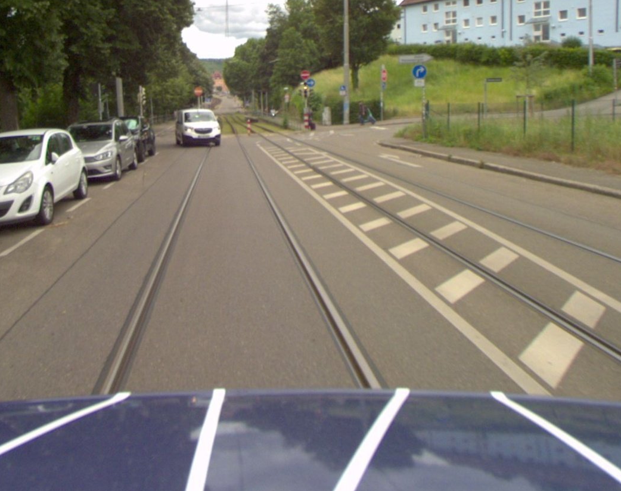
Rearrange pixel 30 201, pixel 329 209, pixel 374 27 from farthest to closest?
pixel 374 27
pixel 329 209
pixel 30 201

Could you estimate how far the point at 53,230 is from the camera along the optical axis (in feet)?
26.6

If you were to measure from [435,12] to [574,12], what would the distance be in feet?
62.7

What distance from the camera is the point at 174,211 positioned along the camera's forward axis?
912cm

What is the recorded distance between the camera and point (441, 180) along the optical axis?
1268 centimetres

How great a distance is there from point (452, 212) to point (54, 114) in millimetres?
26688

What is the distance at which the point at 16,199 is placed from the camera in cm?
726

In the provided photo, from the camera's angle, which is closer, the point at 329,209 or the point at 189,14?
the point at 329,209

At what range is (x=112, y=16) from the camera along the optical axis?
21250 mm

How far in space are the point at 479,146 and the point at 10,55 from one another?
16.1 metres

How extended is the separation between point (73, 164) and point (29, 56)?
375 inches

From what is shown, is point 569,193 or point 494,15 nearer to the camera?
point 569,193

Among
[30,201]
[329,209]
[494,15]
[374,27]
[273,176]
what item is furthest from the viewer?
[494,15]

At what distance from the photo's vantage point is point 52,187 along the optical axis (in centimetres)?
823

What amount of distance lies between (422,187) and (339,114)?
105 ft

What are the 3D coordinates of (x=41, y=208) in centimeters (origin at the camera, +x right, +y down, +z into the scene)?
(-402, -49, 766)

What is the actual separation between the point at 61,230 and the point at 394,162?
413 inches

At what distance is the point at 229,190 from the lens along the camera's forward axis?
11.0 metres

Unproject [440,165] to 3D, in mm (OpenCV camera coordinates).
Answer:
(3538, -2276, 15843)

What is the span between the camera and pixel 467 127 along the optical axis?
20.1m

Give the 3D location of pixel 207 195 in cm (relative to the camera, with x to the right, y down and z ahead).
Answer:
(-212, -98, 1094)

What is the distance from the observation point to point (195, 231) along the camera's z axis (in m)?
7.66

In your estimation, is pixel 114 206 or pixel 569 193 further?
pixel 569 193
